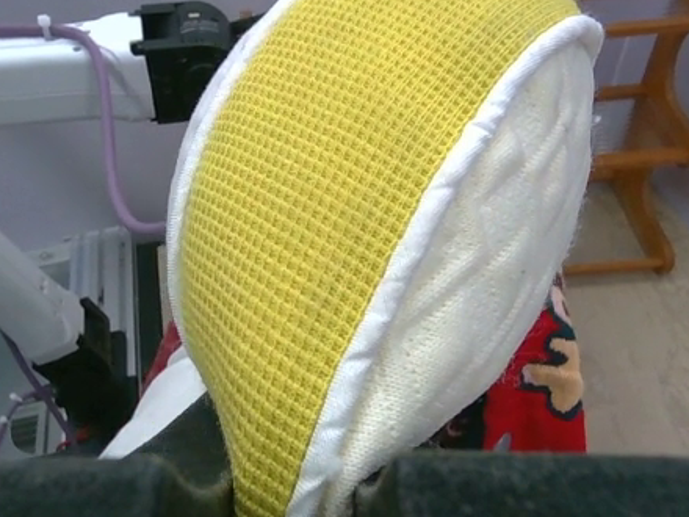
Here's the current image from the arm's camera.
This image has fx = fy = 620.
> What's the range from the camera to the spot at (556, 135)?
9.1 cm
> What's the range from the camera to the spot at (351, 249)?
7.4 cm
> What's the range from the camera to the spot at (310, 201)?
7.6 cm
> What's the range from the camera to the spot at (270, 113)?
8.0 cm
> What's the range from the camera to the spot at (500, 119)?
8.1 cm
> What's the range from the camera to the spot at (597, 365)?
71.0 cm
